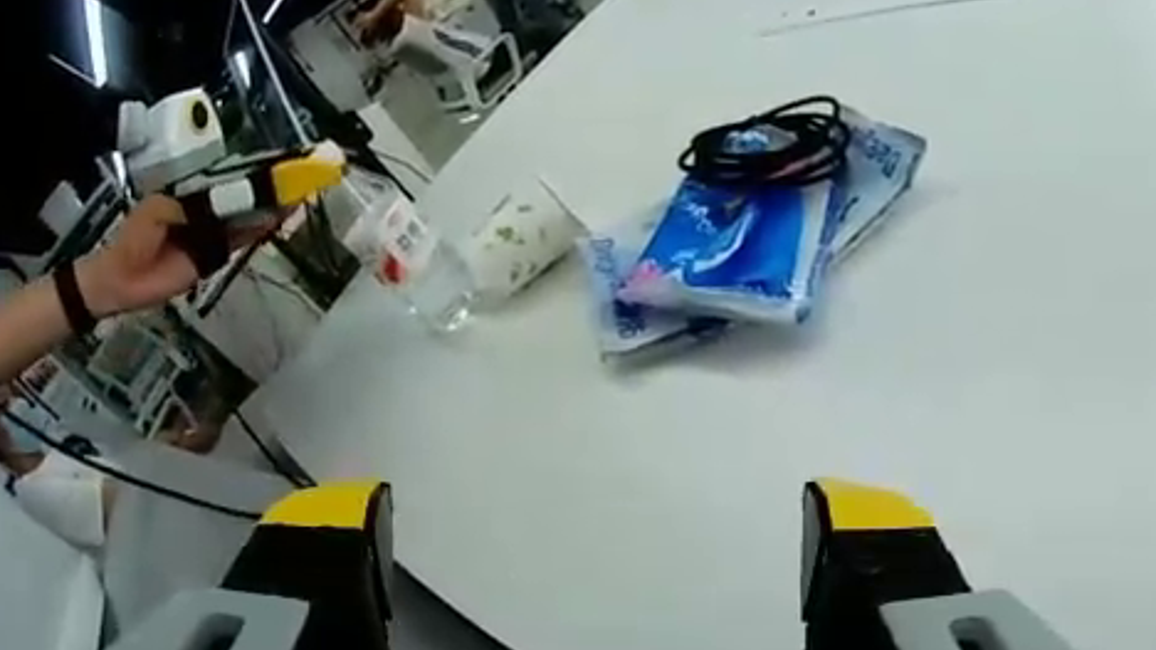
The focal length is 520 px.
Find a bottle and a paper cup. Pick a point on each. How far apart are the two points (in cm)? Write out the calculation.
Bottle: pixel (379, 226), depth: about 36.2 cm
Paper cup: pixel (527, 233), depth: about 35.9 cm
Difference across the image: about 11.1 cm
Depth difference = 36.2 - 35.9 = 0.3 cm
Straight-line distance = sqrt(difference across the image^2 + depth difference^2) = sqrt(11.1^2 + 0.3^2) = 11.1 cm
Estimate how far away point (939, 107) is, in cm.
28.3
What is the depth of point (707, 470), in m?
0.212
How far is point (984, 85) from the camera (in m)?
0.270
